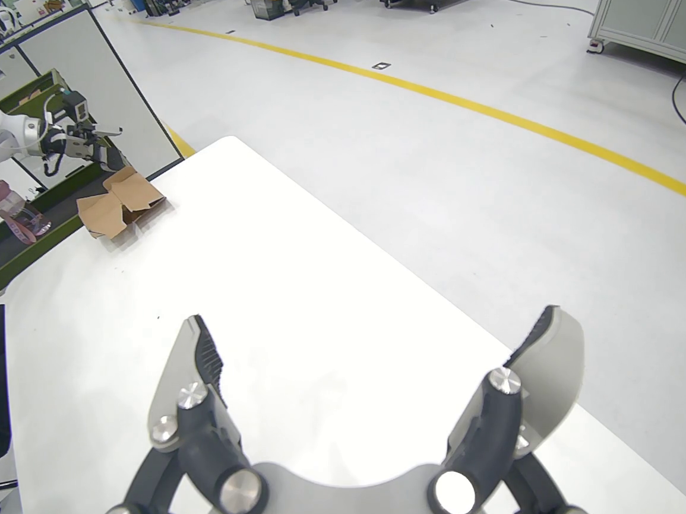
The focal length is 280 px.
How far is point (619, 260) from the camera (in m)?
1.041
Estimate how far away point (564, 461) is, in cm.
25.9
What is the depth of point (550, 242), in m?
1.128
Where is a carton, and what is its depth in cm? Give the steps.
Location: (107, 214)
Edge pixels: (85, 226), (146, 180)
Apparent size = sqrt((146 - 85)^2 + (226 - 180)^2) = 76 px
Real size: about 14.5 cm
Distance from the camera = focal length * real size / apparent size = 280 * 14.5 / 76 = 53.4 cm
